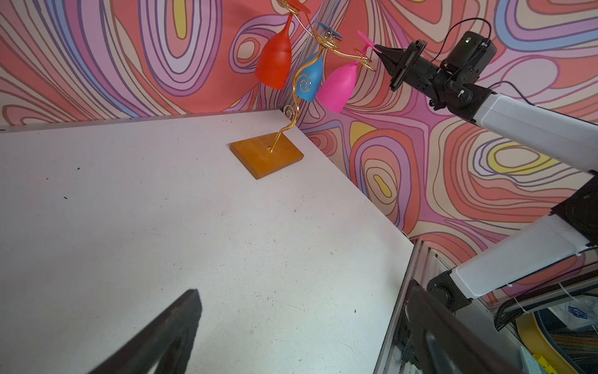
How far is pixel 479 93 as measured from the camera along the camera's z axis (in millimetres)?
400

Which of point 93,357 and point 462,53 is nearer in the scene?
point 93,357

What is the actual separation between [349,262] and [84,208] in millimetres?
529

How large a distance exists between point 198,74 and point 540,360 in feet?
4.068

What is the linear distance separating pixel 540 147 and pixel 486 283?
0.233 metres

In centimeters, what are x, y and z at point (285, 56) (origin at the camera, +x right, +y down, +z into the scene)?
(-3.8, -28.5, 50.2)

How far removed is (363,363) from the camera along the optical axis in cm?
38.5

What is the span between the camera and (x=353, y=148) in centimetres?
80.8

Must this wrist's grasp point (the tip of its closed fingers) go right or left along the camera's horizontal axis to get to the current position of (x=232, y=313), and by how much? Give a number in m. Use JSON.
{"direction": "left", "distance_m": 0.111}

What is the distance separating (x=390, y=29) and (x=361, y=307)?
28.52 inches

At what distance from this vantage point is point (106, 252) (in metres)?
0.315

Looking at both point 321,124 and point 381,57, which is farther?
point 321,124

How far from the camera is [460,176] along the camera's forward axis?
62.6 cm

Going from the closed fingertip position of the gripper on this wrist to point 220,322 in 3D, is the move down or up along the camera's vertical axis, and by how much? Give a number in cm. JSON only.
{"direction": "down", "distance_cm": 15.1}

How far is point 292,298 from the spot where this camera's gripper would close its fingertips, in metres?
0.344

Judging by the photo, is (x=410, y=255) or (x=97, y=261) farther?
(x=410, y=255)

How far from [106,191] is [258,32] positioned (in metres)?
0.547

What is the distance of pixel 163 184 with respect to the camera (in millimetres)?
427

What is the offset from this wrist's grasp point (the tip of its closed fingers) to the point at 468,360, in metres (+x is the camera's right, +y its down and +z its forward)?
(0.051, -0.002, -0.032)

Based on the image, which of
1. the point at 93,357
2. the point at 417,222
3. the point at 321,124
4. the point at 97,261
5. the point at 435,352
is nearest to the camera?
the point at 435,352

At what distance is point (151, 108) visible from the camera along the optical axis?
542 millimetres

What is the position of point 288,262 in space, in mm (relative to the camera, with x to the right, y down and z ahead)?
(-26, 157, 445)

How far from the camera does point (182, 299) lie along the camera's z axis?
8.4 cm

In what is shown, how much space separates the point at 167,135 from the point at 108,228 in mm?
252

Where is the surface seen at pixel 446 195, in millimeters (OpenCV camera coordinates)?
(458, 35, 661)

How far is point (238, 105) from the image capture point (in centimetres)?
74.9

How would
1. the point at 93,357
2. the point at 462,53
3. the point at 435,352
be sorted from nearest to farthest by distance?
the point at 435,352 → the point at 93,357 → the point at 462,53
